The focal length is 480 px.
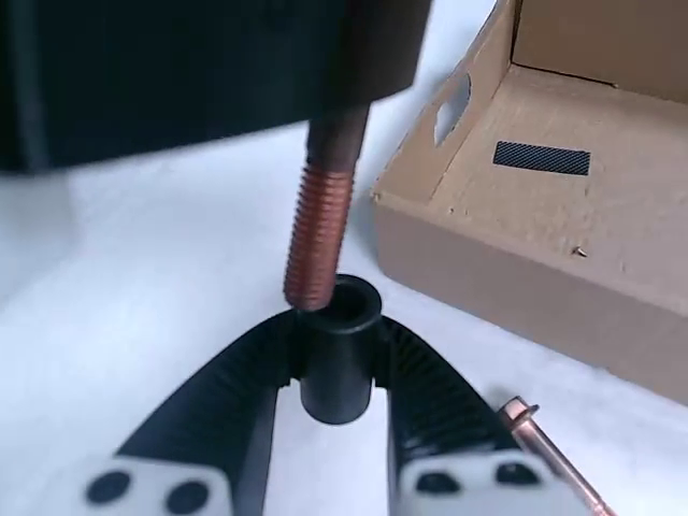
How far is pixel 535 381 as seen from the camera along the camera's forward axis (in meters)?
0.214

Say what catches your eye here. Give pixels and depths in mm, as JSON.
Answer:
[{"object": "black sleeve", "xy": [341, 334], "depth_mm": 116}, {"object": "loose copper bolt", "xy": [550, 449], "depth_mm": 192}]

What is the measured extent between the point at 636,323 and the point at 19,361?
0.288 metres

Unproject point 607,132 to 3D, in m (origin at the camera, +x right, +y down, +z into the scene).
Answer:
(0.148, -0.073, 0.284)

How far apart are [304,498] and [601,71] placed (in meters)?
0.294

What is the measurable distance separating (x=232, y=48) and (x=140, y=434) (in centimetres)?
6.9

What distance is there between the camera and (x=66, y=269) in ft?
0.919

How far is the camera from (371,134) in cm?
30.9

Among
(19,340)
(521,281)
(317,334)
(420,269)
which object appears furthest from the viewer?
(19,340)

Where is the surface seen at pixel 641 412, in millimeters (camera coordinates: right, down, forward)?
(120, 64, 202)

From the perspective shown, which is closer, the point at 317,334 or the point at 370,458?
the point at 317,334

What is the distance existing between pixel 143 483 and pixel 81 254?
249 mm

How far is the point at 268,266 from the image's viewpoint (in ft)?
0.868

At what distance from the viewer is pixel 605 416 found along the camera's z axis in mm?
203

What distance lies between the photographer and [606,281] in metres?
0.171

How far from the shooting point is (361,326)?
0.117m

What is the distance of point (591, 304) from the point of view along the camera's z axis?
184 millimetres

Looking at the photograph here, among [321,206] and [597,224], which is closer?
[321,206]
